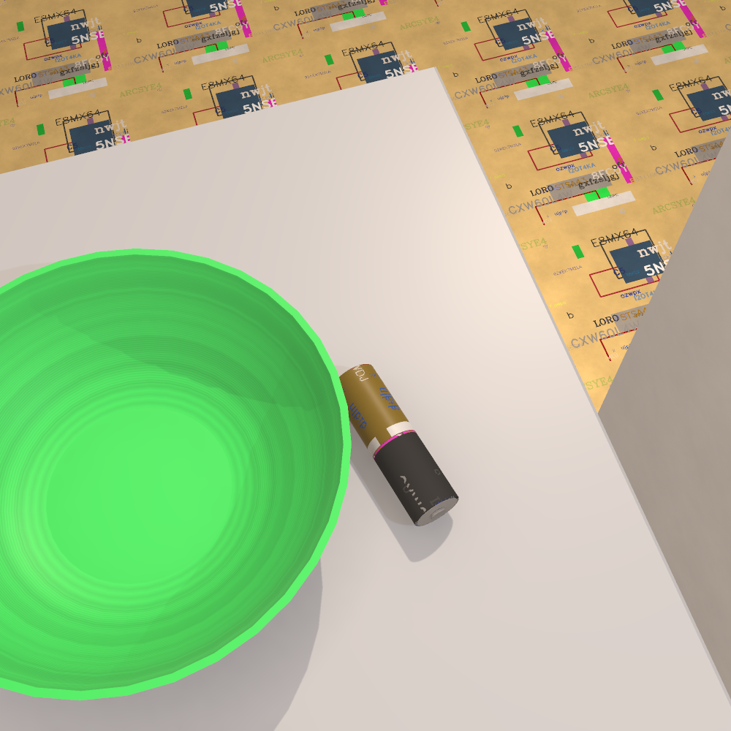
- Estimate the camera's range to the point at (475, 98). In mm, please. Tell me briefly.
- About 1707 mm from the camera.
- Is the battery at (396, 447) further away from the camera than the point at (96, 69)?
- No.
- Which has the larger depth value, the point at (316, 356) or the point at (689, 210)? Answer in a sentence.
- The point at (689, 210) is the farther one.
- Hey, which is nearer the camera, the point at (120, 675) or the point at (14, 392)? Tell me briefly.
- The point at (120, 675), it seems.
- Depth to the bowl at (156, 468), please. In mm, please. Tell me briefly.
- 407 mm from the camera.
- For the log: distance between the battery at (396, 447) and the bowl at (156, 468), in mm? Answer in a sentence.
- That's roughly 103 mm.
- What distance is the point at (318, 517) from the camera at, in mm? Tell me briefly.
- 359 mm from the camera.
